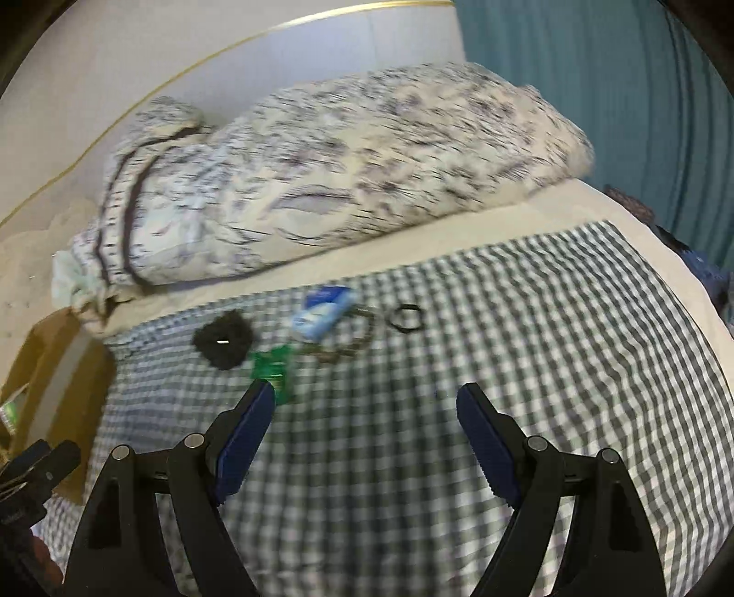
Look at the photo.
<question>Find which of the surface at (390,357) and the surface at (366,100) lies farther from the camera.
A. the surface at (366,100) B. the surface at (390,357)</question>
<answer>A.</answer>
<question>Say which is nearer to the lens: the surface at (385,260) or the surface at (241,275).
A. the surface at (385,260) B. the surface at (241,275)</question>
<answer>A.</answer>
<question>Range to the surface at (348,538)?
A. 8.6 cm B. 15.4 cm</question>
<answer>B.</answer>
